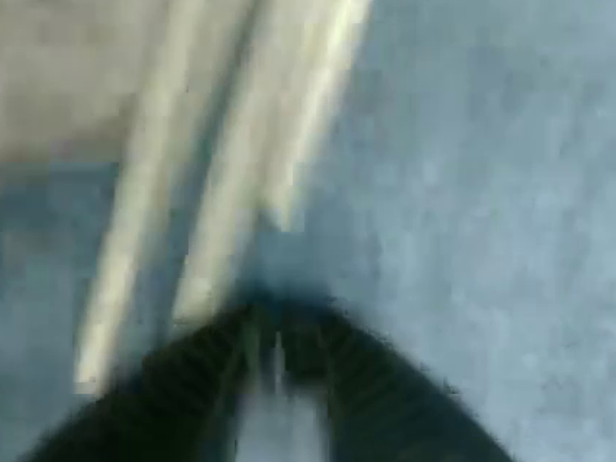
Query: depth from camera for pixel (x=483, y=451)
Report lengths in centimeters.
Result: 8.9 cm
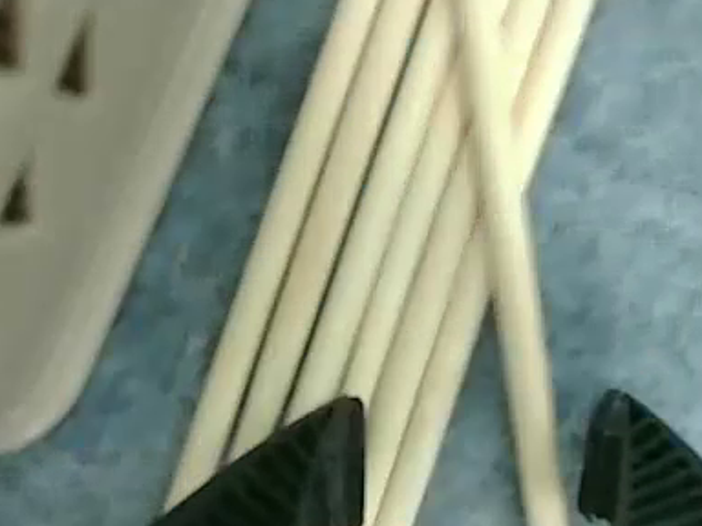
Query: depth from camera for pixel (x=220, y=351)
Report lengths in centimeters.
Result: 13.2 cm
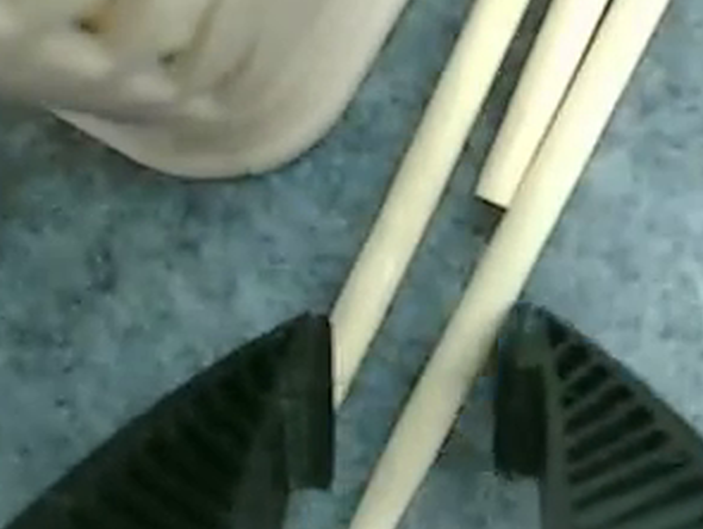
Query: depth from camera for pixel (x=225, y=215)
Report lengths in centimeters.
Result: 13.9 cm
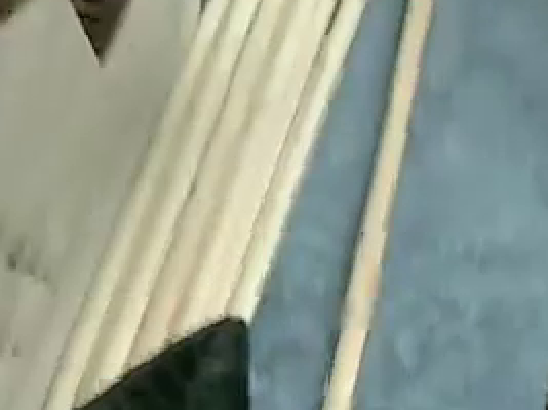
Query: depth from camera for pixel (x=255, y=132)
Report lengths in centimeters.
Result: 23.2 cm
